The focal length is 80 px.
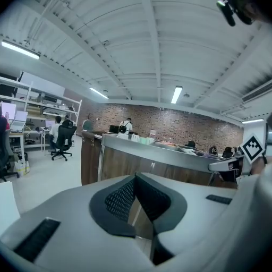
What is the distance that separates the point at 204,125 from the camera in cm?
314.1

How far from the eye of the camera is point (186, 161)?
37.0 centimetres

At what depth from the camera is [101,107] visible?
14.955ft

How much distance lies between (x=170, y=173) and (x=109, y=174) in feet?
1.33

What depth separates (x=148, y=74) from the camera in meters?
2.11

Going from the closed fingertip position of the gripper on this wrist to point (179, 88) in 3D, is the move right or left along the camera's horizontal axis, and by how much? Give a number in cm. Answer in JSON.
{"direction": "right", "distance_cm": 118.6}

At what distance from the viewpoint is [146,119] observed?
3872 mm

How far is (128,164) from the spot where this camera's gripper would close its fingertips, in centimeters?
38.9

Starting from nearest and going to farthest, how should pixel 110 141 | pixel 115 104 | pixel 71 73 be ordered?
pixel 110 141
pixel 71 73
pixel 115 104

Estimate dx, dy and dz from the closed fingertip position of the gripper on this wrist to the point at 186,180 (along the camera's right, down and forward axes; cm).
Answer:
(27.3, 19.5, 26.3)

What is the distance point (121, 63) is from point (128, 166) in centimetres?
255.1

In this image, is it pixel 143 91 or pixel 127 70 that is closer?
pixel 127 70

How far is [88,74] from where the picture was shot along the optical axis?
7.488 ft

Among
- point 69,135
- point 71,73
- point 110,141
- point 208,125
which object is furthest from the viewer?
point 208,125

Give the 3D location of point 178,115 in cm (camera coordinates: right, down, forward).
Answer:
(201.2, -98.2, 347.0)

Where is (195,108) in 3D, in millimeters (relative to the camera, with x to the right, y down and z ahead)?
(2843, -1290, 3213)

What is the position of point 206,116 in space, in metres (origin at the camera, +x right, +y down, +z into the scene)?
(3.413, -0.895, 3.095)

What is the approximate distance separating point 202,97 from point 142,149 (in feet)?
11.55

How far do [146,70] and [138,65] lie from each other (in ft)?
0.94

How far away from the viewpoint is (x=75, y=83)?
263.9 centimetres

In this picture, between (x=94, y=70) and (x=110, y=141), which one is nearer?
(x=110, y=141)

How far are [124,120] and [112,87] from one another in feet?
5.68

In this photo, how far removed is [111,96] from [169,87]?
3.24m

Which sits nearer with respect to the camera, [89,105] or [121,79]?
[121,79]

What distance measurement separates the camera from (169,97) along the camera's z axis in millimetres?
3298

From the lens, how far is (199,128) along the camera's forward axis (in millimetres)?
3202

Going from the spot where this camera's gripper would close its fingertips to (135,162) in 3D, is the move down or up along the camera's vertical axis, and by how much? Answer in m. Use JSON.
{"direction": "down", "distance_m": 0.108}
